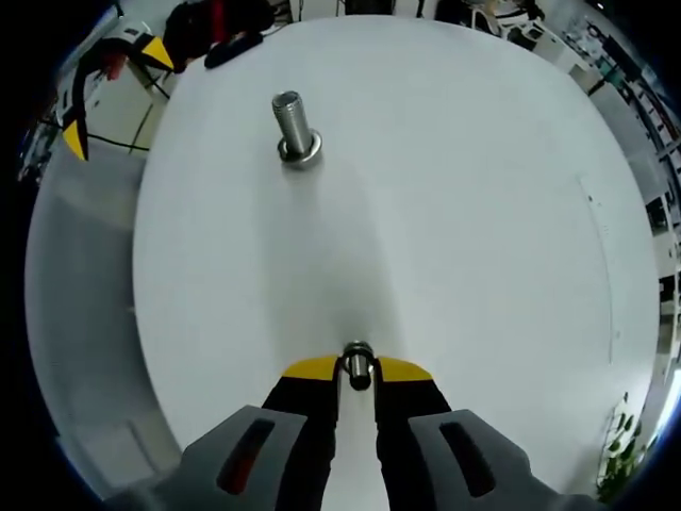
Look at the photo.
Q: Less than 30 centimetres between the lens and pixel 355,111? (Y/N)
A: Y.
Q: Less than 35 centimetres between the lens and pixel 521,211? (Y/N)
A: Y.
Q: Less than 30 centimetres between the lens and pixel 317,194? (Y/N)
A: Y.
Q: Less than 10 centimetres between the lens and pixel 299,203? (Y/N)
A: N.
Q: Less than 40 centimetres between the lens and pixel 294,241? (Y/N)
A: Y.
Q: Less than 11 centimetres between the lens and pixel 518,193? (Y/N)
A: N.
